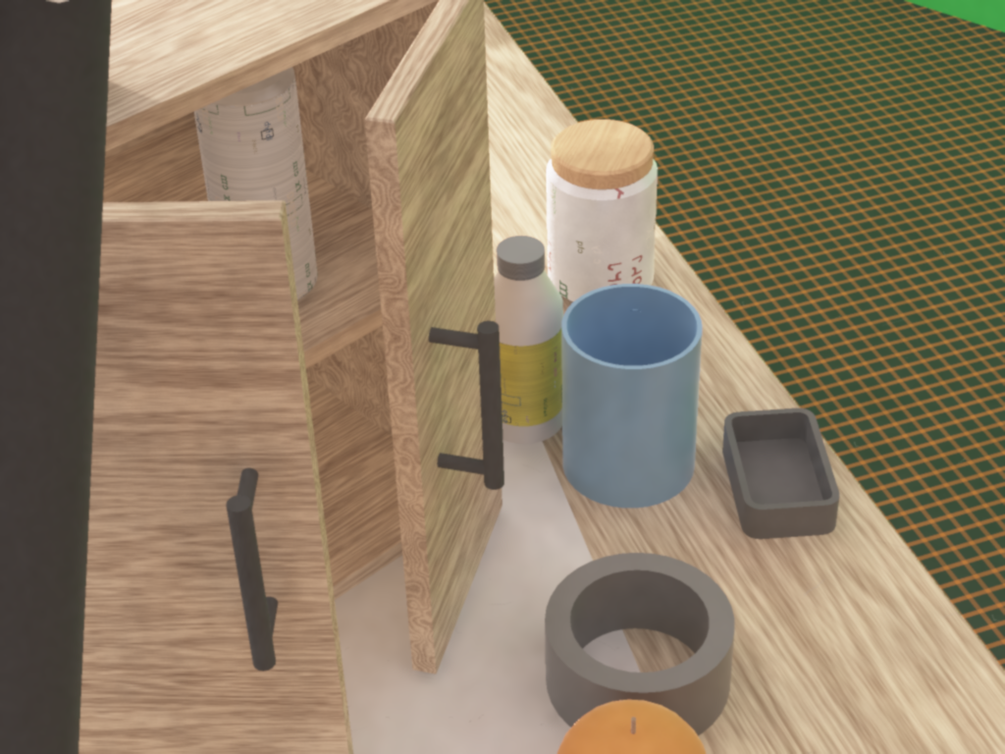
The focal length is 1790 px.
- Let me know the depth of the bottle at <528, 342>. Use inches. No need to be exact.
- About 44 in.
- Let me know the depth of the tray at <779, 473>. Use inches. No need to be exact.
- About 45 in.
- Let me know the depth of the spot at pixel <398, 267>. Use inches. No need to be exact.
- About 33 in.
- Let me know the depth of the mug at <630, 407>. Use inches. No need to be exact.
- About 42 in.
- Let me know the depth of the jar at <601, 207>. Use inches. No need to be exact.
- About 48 in.
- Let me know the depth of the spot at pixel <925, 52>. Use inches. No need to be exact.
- About 132 in.
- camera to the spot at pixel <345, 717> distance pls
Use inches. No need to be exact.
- I'd say 37 in.
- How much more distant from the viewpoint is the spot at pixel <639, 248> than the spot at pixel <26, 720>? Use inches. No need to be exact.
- It's 22 in deeper.
